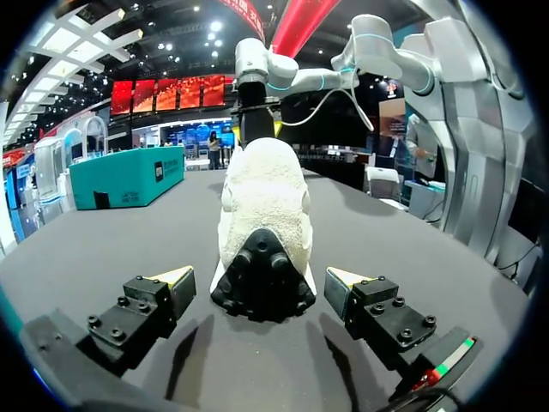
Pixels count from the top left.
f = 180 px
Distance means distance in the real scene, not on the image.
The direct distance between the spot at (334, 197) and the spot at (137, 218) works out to 46 centimeters.
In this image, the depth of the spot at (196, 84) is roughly 406 centimeters.
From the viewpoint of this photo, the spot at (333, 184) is 60 centimeters away.
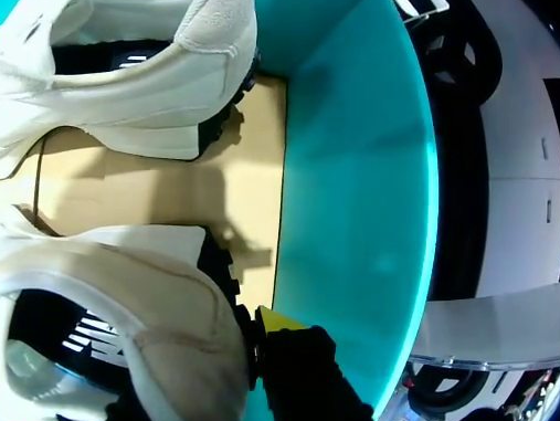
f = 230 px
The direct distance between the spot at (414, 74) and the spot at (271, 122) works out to 13 centimeters.
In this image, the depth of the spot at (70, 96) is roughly 6 centimeters.
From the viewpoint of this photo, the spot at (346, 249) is 12 centimeters away.
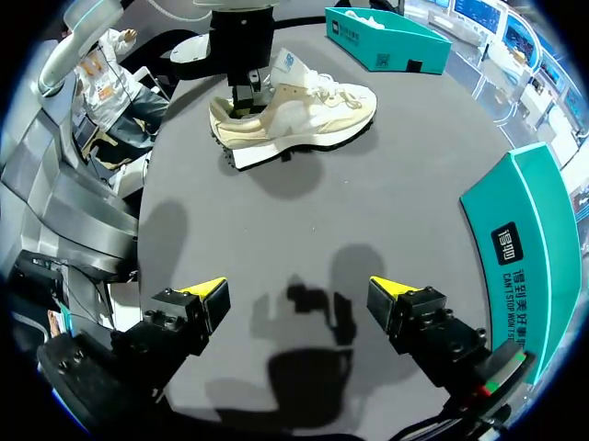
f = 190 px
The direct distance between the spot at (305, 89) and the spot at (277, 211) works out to 18 centimeters.
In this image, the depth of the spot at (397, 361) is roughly 18 centimeters.
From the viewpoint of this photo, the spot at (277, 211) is 29 centimeters away.
